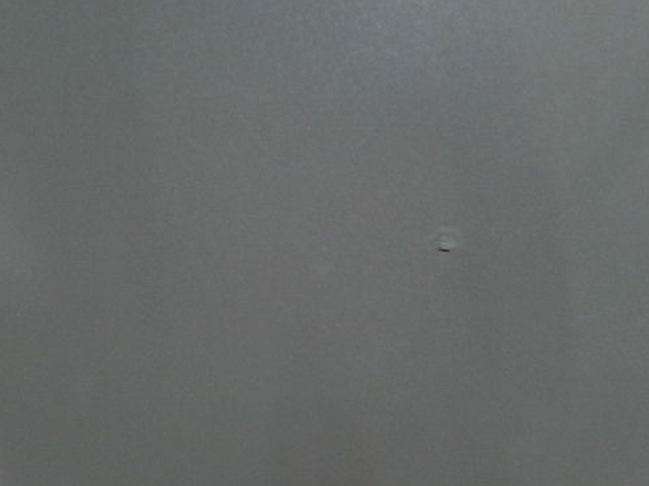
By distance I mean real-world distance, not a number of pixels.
Operator: From the spot at (213, 247), how far is the spot at (32, 281)?
Robot: 5.1 centimeters.
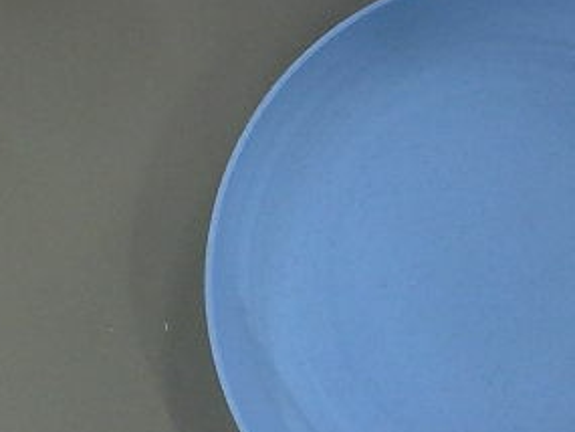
Operator: From the spot at (521, 162), how far is the spot at (541, 39)?
Robot: 4.6 centimeters.
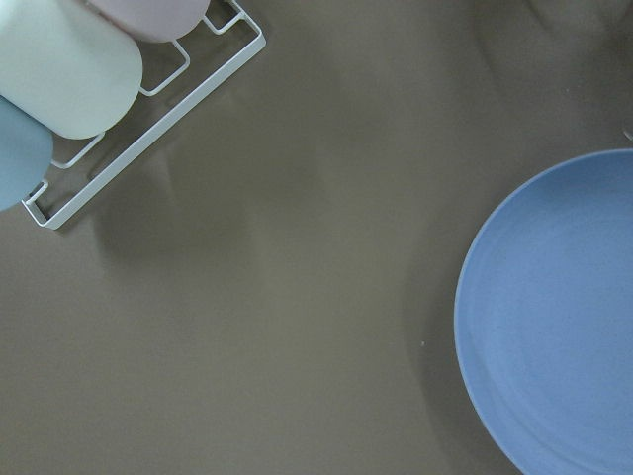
Operator: From the spot at (277, 270), how far is the spot at (525, 369)?
Robot: 17.9 centimeters.
